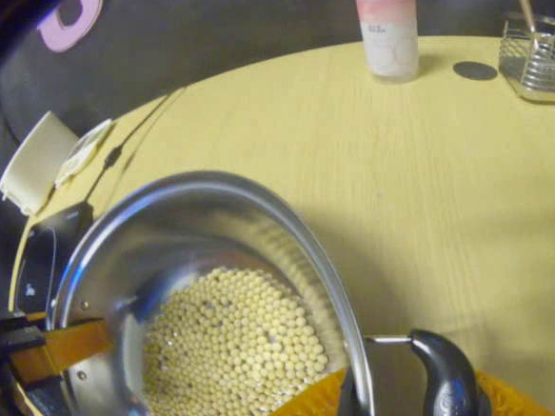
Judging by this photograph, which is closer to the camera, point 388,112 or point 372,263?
point 372,263

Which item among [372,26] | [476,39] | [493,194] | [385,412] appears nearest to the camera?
[385,412]

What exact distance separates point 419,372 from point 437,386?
80mm

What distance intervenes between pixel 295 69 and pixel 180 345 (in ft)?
1.363

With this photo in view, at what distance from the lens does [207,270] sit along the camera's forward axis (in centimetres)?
24.3

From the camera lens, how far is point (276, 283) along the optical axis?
0.695ft

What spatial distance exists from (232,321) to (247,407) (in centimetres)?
7.1

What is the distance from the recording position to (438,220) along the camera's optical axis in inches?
7.85

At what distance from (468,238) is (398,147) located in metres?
0.118

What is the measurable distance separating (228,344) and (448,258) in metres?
0.173

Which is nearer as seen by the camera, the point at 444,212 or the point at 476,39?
the point at 444,212

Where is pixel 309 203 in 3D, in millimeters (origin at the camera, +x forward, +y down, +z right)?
(252, -4, 27)

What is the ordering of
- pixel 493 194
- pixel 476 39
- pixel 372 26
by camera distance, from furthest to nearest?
pixel 476 39 → pixel 372 26 → pixel 493 194

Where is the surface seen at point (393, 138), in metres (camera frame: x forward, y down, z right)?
(0.265, -0.076, 0.103)

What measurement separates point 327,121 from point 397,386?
0.925ft

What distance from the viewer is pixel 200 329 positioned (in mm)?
219

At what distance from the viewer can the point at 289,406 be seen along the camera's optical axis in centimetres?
9.6

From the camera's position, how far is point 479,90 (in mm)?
272

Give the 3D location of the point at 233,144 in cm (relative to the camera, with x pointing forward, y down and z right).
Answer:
(34.6, -8.2, -5.5)

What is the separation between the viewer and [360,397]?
9.4 centimetres

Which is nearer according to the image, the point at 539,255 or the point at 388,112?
the point at 539,255

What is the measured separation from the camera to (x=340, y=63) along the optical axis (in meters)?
0.394

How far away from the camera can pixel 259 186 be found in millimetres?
171
